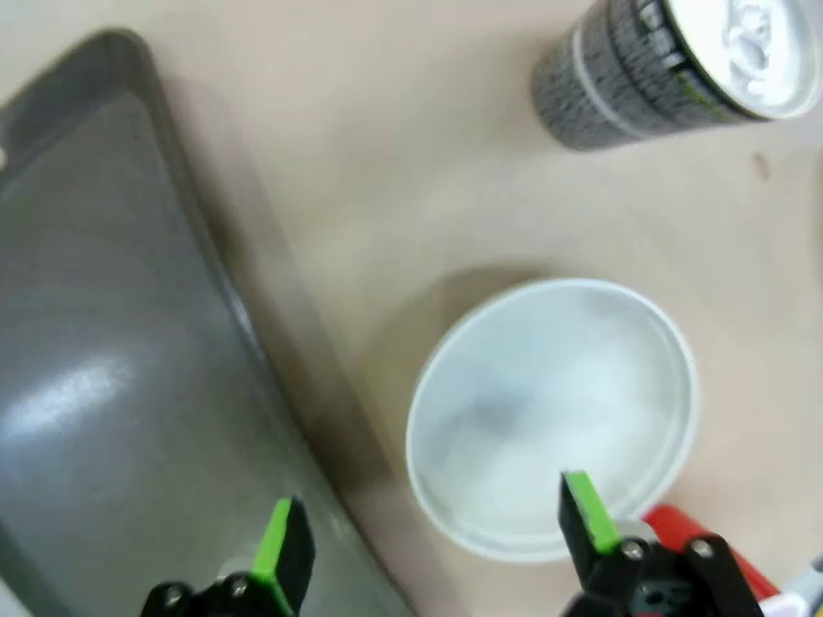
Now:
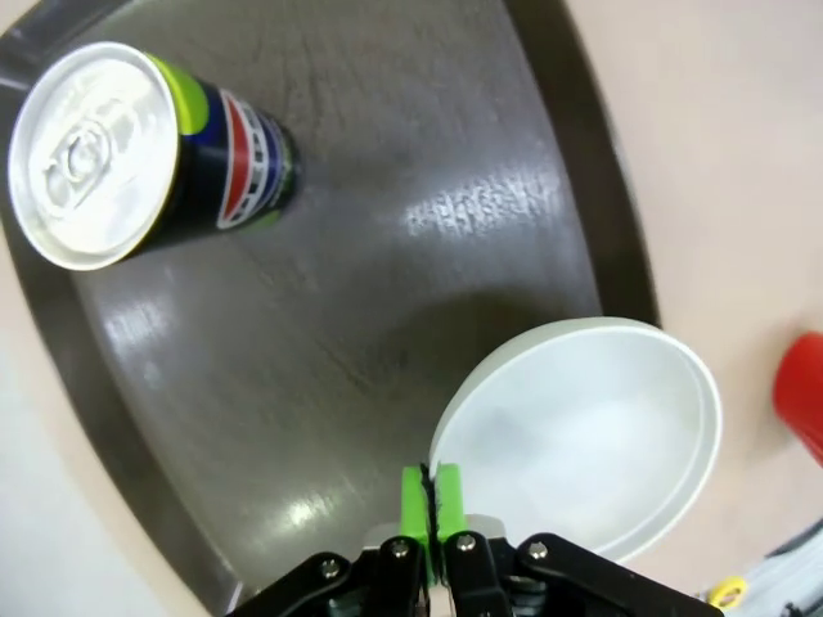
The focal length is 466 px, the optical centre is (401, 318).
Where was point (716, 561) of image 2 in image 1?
out of view
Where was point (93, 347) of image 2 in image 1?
out of view
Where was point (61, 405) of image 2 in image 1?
out of view
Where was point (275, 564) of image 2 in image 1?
out of view
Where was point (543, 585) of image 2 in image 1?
on the gripper
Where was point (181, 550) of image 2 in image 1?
out of view
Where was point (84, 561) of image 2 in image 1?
out of view
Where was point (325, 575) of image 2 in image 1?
on the gripper
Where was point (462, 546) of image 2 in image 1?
on the gripper
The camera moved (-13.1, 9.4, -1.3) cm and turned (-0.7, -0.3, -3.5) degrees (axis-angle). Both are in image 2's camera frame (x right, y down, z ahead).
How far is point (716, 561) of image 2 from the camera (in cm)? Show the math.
In image 1: out of view, so can't triangulate
Depth ≈ 30.1 cm
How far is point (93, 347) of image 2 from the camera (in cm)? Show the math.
In image 1: out of view, so can't triangulate
Depth ≈ 20.4 cm
